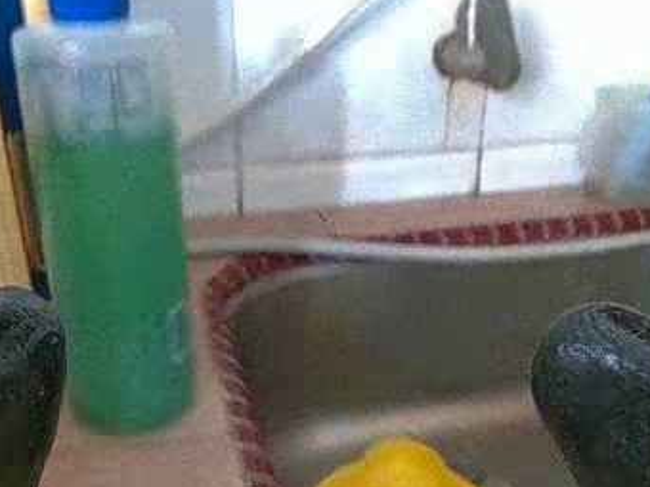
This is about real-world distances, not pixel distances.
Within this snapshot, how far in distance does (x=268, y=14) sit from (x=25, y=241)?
250 millimetres

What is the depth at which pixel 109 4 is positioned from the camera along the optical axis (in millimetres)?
274

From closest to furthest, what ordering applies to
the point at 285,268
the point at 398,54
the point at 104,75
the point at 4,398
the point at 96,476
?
1. the point at 4,398
2. the point at 104,75
3. the point at 96,476
4. the point at 285,268
5. the point at 398,54

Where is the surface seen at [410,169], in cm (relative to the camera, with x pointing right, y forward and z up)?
(6.3, 60.0, 5.6)

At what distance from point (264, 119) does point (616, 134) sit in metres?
0.253

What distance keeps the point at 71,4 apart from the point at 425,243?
0.326 m

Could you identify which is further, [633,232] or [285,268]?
[633,232]

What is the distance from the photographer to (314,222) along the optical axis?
1.851 feet

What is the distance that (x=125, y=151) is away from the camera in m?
0.279

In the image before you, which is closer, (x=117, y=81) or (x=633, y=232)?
(x=117, y=81)

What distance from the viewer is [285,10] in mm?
529

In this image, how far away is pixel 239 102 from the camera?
53.6 centimetres

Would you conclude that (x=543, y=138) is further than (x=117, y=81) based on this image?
Yes

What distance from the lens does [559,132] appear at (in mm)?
623

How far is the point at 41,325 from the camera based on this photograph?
91 mm

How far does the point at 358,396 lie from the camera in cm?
54.2

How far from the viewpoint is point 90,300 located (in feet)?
0.984

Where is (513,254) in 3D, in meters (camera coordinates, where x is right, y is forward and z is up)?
(0.125, 0.534, -0.008)

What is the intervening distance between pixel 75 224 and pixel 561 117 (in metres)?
0.440

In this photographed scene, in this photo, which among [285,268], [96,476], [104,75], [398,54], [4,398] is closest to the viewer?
[4,398]

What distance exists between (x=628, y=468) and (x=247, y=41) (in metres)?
0.479

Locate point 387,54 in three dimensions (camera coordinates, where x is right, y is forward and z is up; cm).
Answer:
(4.2, 56.1, 13.3)

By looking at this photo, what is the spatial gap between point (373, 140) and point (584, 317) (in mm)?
489
